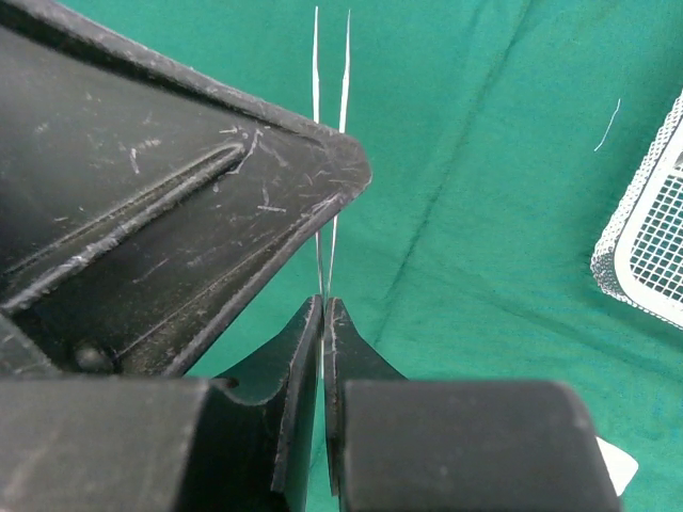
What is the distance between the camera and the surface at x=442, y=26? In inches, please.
11.9

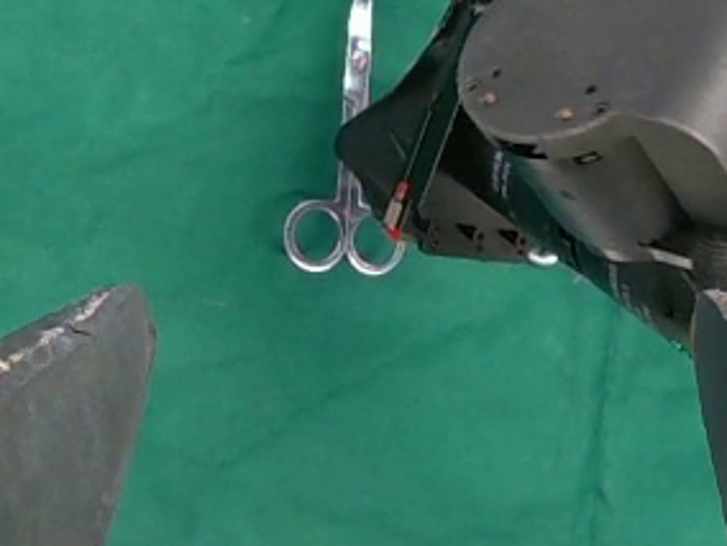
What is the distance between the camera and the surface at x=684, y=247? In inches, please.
9.0

